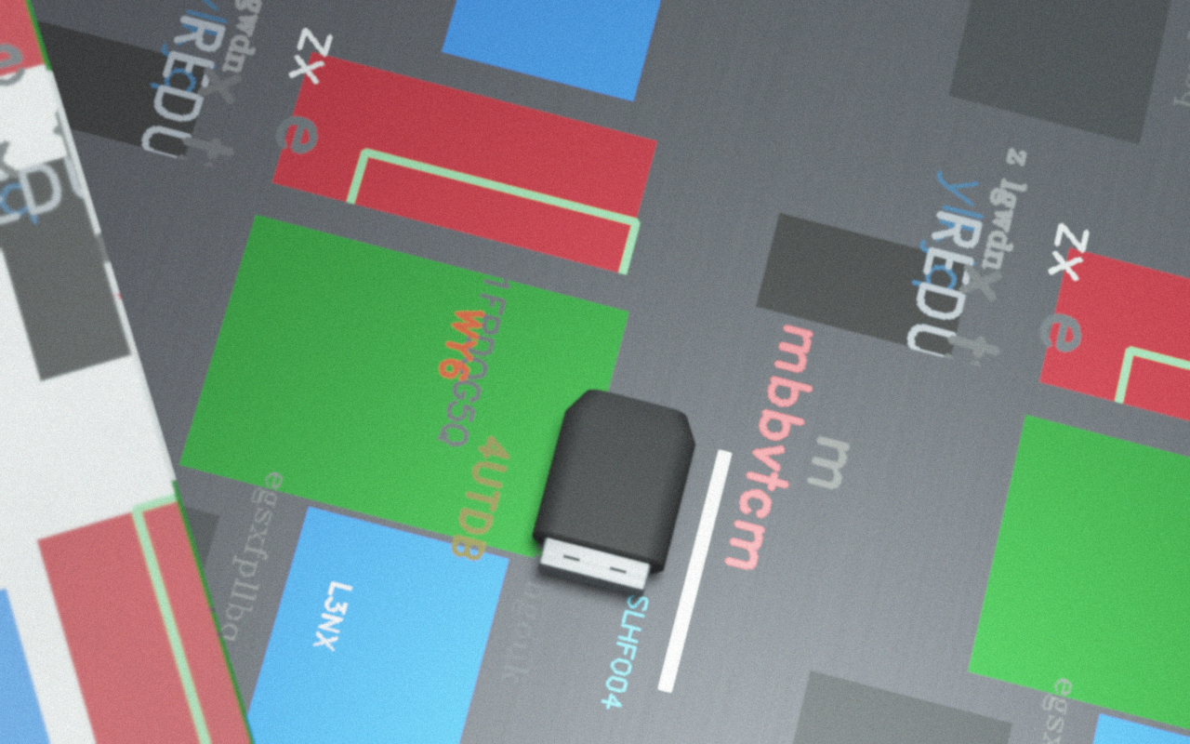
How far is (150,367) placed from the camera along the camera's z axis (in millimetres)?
791

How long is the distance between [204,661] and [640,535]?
0.32 metres

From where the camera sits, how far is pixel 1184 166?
82.1cm

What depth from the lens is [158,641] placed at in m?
0.46

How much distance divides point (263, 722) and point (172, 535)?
1.006 feet

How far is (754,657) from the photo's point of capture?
2.555ft

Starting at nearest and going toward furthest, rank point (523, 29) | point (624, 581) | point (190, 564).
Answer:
1. point (190, 564)
2. point (624, 581)
3. point (523, 29)

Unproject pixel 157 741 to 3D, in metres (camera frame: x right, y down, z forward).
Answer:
(-0.059, 0.050, 0.458)

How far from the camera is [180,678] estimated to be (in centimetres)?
46.1

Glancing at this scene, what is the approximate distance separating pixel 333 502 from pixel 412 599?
0.03 meters

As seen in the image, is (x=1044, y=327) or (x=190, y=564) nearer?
(x=190, y=564)

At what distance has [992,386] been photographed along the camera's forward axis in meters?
0.80

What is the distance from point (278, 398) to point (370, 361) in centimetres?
2.3

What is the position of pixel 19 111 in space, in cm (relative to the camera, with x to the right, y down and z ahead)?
(-8.2, -3.7, 48.5)

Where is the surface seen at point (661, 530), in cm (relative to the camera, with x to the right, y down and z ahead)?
(1.5, 3.6, 77.4)

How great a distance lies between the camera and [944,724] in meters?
0.78

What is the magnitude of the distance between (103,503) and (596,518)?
31.3cm

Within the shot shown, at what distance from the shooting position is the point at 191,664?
46.2cm

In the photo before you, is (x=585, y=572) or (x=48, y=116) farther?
(x=585, y=572)

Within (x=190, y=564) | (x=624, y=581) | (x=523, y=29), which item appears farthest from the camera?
(x=523, y=29)

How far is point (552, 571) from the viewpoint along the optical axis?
0.78 m

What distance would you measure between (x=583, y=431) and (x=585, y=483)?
0.48 inches
